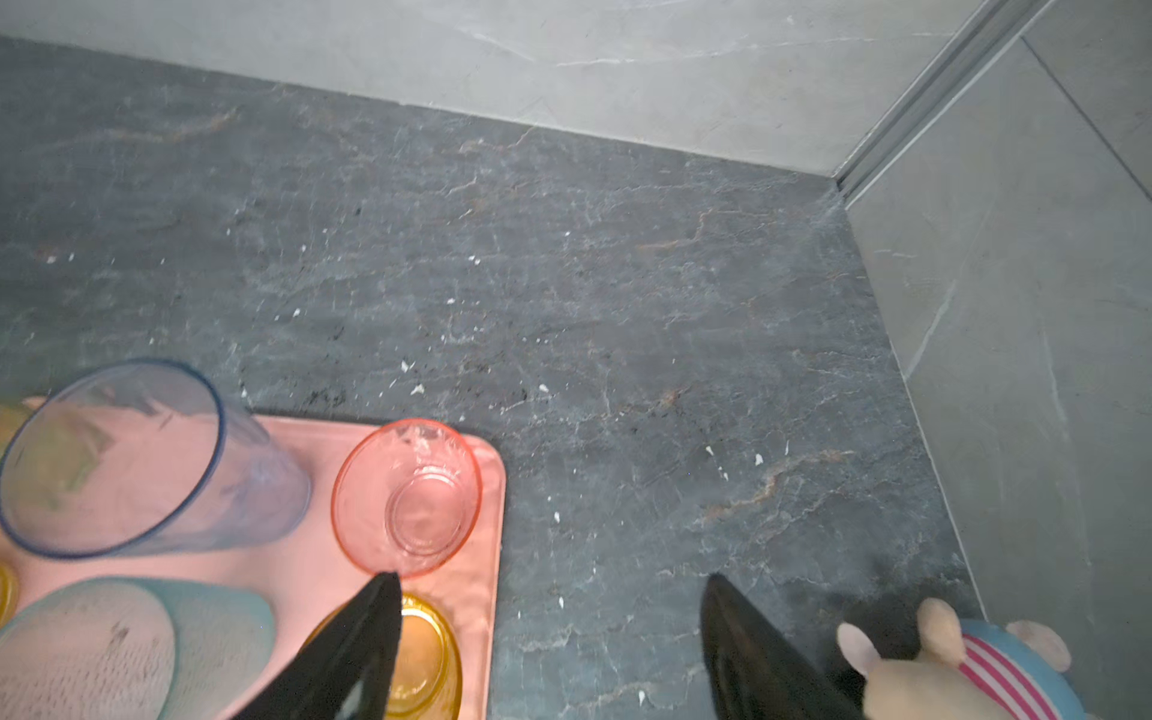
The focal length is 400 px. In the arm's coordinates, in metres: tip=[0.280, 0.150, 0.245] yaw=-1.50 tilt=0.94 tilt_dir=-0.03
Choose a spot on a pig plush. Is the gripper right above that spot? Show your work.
Pig plush: pixel (953, 660)
Where the gripper would land: (505, 583)
Error right in the picture ≈ 0.304 m
Error up in the picture ≈ -0.048 m
Picture right, in the arm's axes = (cos(yaw), sin(yaw)) = (cos(-1.50), sin(-1.50)) = (0.071, -0.997)
Picture up, in the arm's axes = (-sin(yaw), cos(yaw)) = (0.997, 0.071)
Move = error right × picture right + error up × picture up = 0.304 × (0.071, -0.997) + (-0.048) × (0.997, 0.071) = (-0.026, -0.306) m
New position = tip + move = (0.280, 0.150) + (-0.026, -0.306) = (0.254, -0.156) m
Length of the move = √((-0.026)² + (-0.306)²) = 0.307 m
Lined up (within 0.02 m)? 0.307 ≥ 0.02, so no
